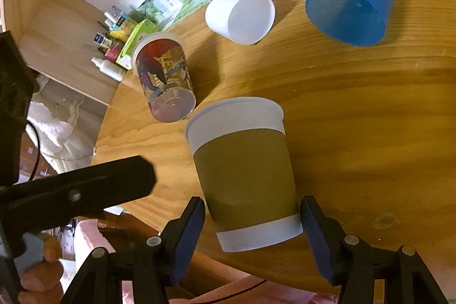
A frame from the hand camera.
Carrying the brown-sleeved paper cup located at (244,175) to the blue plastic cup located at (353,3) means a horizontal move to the right in the frame.
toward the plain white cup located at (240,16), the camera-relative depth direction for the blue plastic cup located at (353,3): farther
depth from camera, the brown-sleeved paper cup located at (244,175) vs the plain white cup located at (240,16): closer
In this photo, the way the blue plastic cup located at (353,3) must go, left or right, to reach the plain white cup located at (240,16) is left.
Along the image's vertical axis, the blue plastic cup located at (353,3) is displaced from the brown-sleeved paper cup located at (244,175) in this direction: up.
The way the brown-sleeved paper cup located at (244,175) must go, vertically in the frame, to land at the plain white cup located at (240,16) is up.
